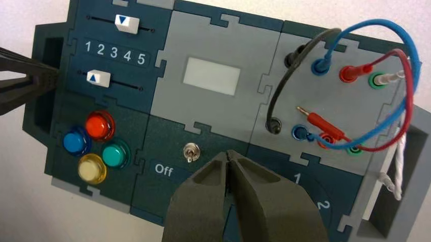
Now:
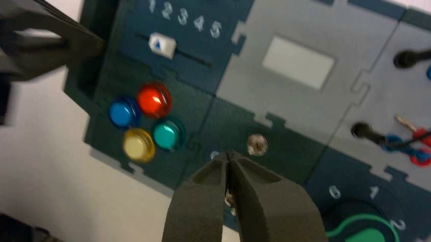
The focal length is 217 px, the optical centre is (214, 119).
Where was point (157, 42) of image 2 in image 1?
[93, 77]
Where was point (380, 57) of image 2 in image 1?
[274, 62]
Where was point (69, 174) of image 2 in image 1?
[44, 210]
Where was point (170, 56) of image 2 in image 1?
[107, 86]
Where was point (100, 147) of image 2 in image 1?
[60, 176]
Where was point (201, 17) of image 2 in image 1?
[129, 51]
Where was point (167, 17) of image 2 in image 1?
[102, 54]
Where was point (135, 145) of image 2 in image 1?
[89, 169]
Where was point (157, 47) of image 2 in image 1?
[93, 80]
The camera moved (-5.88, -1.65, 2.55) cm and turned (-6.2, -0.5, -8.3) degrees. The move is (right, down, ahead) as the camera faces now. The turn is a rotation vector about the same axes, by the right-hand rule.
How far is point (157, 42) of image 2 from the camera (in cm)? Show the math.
Same point in image 1: (93, 77)
Lens distortion: small
Without the rotation = (93, 77) rotated by (6.2, 0.5, 8.3) degrees = (101, 35)
Disparity in x = 101 - 157 = -56 px
Pixels from centre = 101 - 214 = -113 px
Depth = (focal length × move right - pixels from centre × move ahead) / disparity = (217 × (-5.88) - (-113) × 2.55) / (-56) = (-1275.96 - (-288.15)) / (-56) = -987.81 / (-56) = 17.6 cm
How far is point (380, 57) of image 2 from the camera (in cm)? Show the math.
Same point in image 1: (274, 62)
Lens distortion: small
Without the rotation = (274, 62) rotated by (6.2, 0.5, 8.3) degrees = (288, 46)
Disparity in x = 288 - 380 = -92 px
Pixels from centre = 288 - 214 = 74 px
Depth = (focal length × move right - pixels from centre × move ahead) / disparity = (217 × (-5.88) - 74 × 2.55) / (-92) = (-1275.96 - 188.7) / (-92) = -1464.66 / (-92) = 15.9 cm
